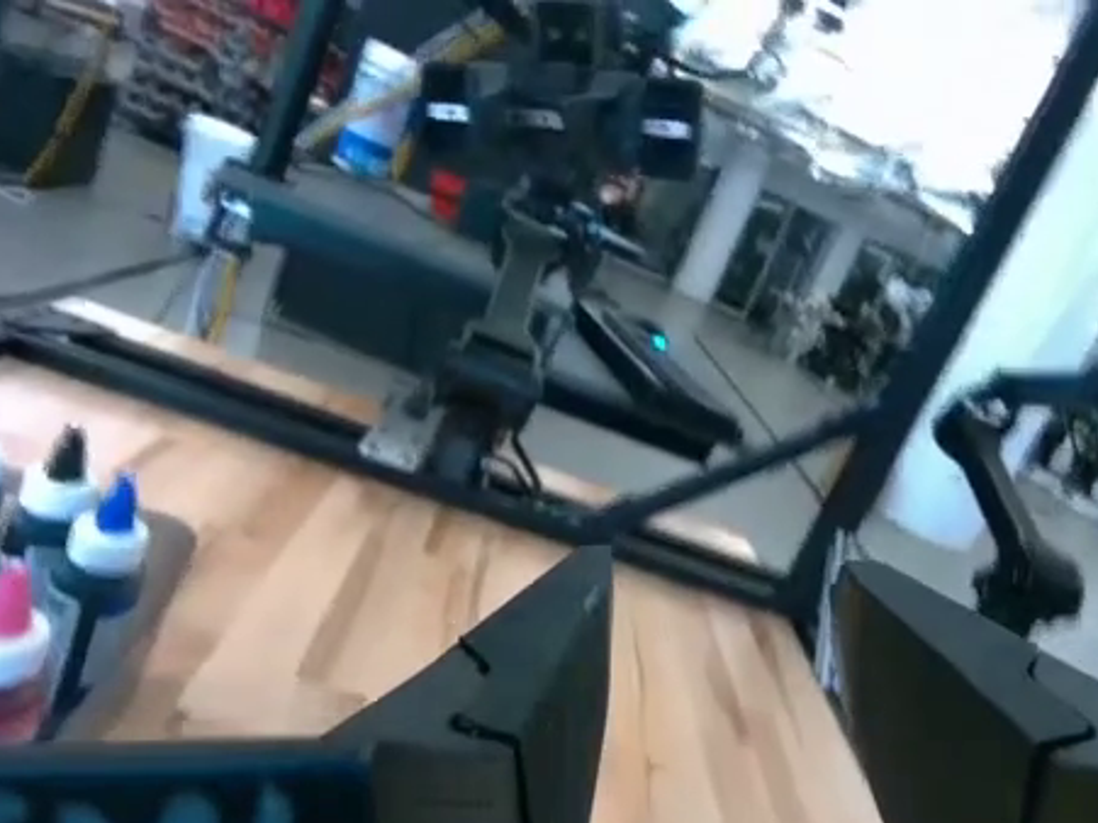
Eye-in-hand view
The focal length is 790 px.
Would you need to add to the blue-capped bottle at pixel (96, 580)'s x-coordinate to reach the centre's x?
yes

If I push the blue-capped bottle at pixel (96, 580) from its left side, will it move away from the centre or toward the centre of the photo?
toward the centre

